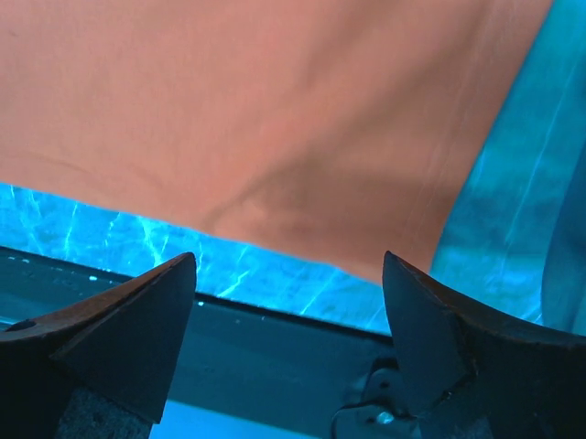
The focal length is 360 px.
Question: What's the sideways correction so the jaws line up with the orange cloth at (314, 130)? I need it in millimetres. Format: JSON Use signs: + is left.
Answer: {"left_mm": -11}

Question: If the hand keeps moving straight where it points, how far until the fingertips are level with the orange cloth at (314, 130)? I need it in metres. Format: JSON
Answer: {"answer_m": 0.058}

